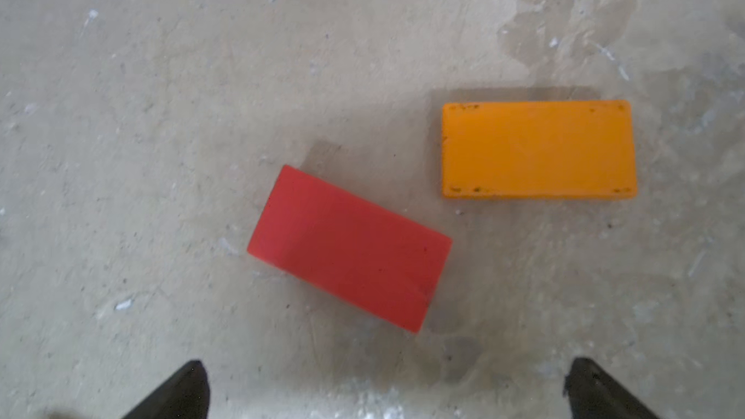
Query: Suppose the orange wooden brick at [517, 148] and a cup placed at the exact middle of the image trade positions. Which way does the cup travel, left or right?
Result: right
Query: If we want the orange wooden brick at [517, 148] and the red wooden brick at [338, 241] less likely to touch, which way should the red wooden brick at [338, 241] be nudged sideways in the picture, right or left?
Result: left
